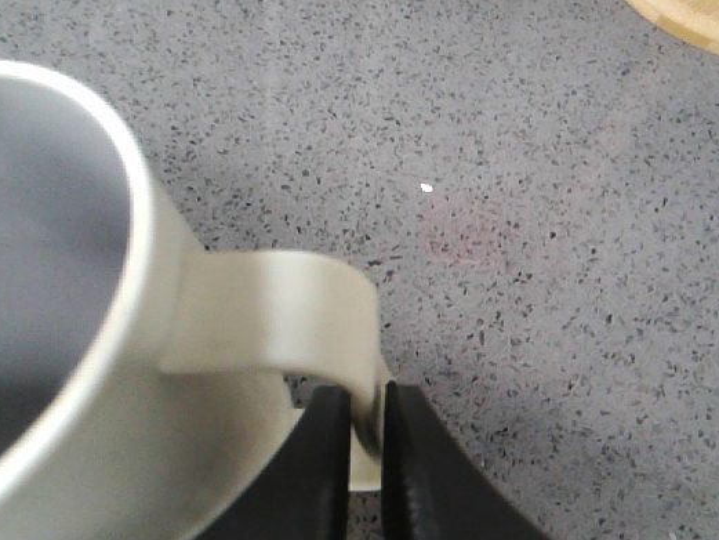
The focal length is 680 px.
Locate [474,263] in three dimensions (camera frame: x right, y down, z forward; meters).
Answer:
(0.038, -0.002, 0.227)

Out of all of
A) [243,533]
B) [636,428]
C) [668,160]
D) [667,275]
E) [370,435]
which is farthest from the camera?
[668,160]

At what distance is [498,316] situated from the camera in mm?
217

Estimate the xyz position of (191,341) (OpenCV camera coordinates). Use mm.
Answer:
(-27, 12, 111)

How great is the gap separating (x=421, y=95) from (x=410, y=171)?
3.8 cm

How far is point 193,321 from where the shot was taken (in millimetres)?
112

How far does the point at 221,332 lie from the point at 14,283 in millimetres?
78

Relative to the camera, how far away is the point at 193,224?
224 mm

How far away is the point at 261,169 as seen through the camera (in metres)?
0.238

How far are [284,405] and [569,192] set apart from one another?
13.4cm

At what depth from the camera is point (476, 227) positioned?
234mm

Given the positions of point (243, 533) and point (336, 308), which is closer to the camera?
point (243, 533)

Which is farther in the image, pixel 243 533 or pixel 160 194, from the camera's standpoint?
pixel 160 194

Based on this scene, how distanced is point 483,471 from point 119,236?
0.363 ft

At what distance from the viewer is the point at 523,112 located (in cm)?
26.5

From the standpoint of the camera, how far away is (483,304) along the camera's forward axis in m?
0.219

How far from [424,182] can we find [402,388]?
0.467ft

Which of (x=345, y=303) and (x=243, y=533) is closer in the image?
(x=243, y=533)

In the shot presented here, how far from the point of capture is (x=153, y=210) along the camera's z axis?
0.413ft

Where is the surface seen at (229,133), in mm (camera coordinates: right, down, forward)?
(-47, -49, 245)

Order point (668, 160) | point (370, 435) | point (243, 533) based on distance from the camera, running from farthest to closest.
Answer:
point (668, 160), point (370, 435), point (243, 533)

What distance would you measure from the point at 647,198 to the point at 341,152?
11.3 centimetres

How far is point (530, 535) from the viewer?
0.068 m
